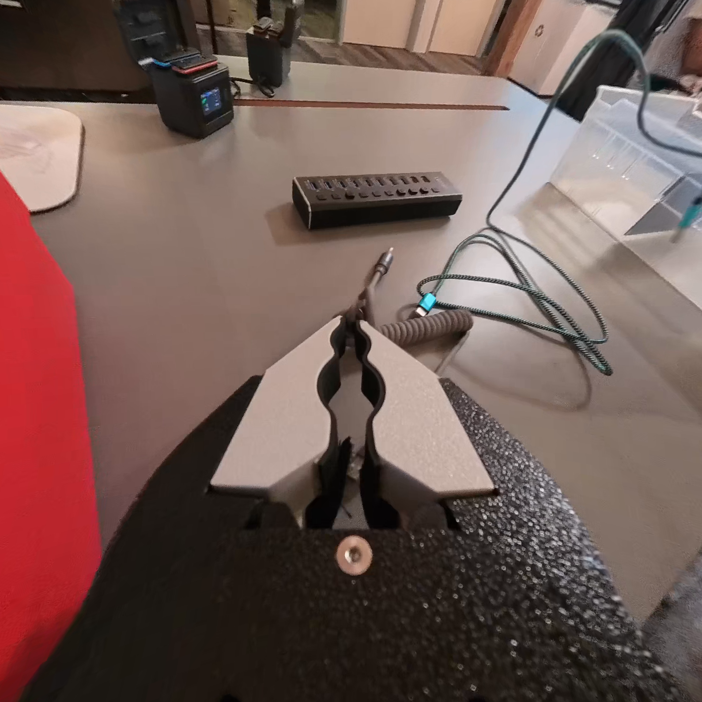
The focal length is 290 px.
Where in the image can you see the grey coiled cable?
(429, 328)

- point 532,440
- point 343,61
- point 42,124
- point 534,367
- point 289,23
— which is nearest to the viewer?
point 532,440

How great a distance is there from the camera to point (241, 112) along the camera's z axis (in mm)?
368

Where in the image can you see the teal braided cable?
[542,297]

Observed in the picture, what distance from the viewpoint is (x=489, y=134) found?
19.15 inches

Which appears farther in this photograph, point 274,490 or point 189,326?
point 189,326

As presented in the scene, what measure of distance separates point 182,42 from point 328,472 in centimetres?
45.8

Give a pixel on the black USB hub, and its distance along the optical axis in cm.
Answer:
[376,201], 27.0 cm

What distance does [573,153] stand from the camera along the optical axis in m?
0.381

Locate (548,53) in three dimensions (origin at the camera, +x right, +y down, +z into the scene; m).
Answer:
(2.127, -3.207, 3.175)

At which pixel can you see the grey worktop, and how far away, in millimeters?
(190, 265), 219 millimeters

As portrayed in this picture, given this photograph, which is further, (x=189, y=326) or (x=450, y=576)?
(x=189, y=326)

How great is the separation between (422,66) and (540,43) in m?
1.282

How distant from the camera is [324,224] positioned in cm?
26.5

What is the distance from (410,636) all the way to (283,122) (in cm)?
47.8

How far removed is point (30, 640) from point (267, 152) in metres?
0.388

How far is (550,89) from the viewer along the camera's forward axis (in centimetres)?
337.3

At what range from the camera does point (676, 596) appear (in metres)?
0.162

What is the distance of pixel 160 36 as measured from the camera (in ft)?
0.942

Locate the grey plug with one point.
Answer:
(385, 262)

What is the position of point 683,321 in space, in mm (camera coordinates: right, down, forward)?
(330, -29, 293)

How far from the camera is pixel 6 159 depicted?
23.8 centimetres
